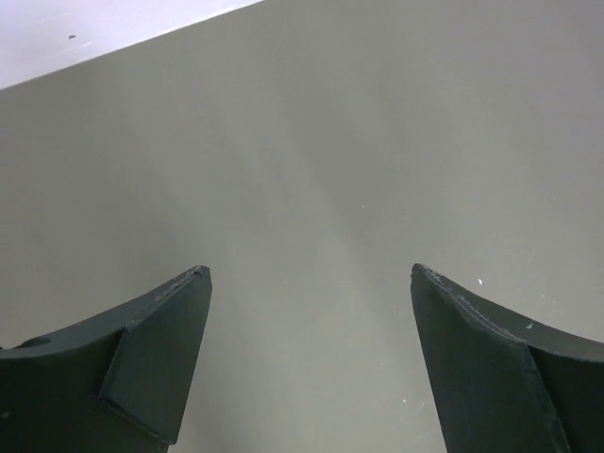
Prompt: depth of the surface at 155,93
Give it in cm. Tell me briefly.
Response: Looks like 39.9cm.

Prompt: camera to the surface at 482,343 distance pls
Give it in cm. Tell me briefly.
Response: Roughly 8.7cm.

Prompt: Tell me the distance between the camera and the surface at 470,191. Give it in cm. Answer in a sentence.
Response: It's 42.5cm away.

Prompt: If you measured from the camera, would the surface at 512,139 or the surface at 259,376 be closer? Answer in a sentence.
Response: The surface at 259,376 is nearer the lens.

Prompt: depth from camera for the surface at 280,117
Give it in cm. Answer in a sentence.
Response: That's 41.1cm.

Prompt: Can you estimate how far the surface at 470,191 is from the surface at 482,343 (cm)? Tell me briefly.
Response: About 37.6cm.

